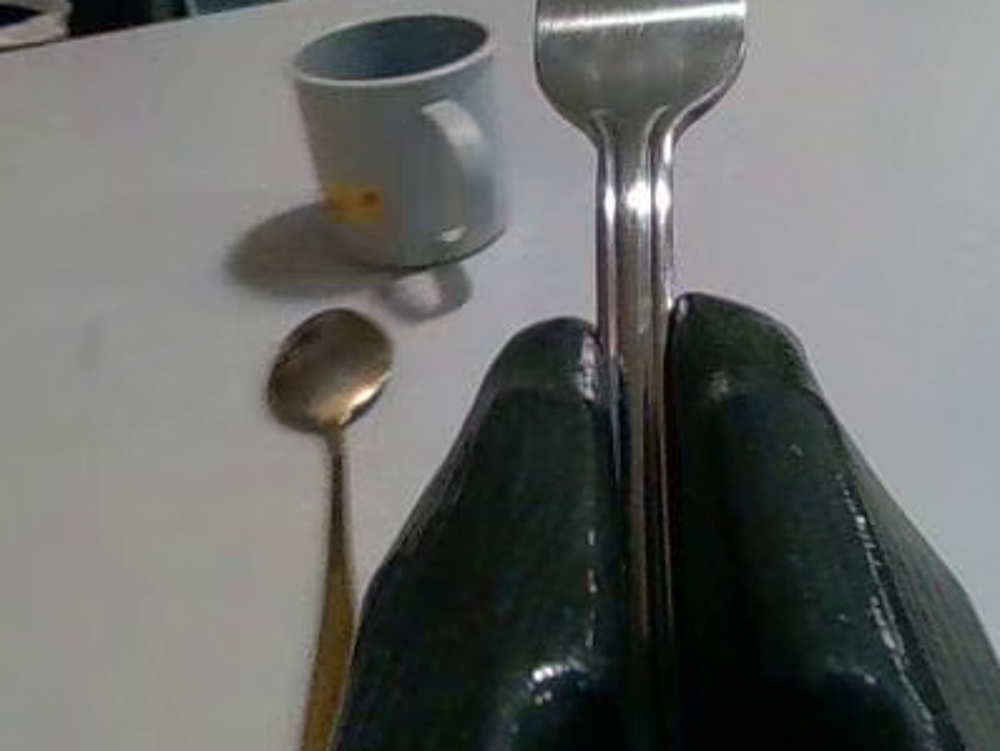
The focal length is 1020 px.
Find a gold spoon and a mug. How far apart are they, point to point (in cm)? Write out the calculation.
Gold spoon: pixel (332, 362), depth ≈ 33.2 cm
Mug: pixel (395, 94), depth ≈ 35.0 cm
Difference across the image ≈ 9.2 cm
Depth difference = 35.0 - 33.2 = 1.8 cm
Straight-line distance = √(difference across the image² + depth difference²) = √(9.2² + 1.8²) = 9.4 cm
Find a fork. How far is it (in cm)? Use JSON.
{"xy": [639, 11], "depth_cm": 12.5}
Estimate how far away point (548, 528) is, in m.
0.06
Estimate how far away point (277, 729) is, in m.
0.22
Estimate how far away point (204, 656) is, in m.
0.24
